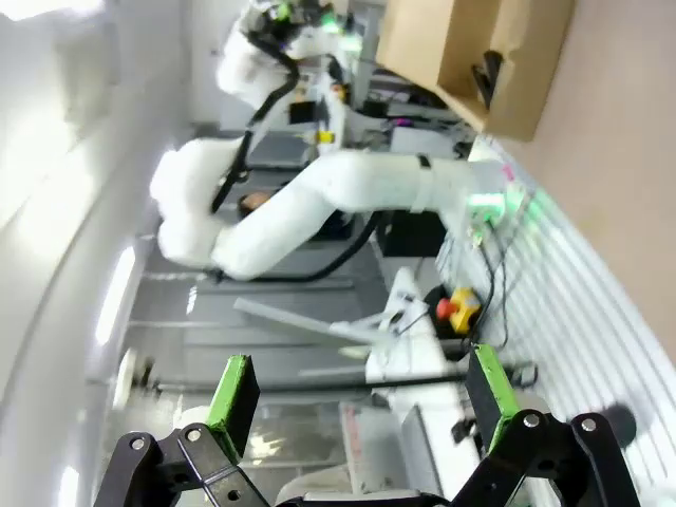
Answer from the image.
Can you tell how far the spot at (375, 439) is from the camera?
0.99 m.
If you stretched a string from the spot at (124, 266) straight to the spot at (310, 80), how long would it be?
2.24 m.
Depth estimate for the spot at (310, 80), please.
2.92 m.
Which is the more distant of the spot at (663, 361) and the spot at (124, 266)?
The spot at (124, 266).
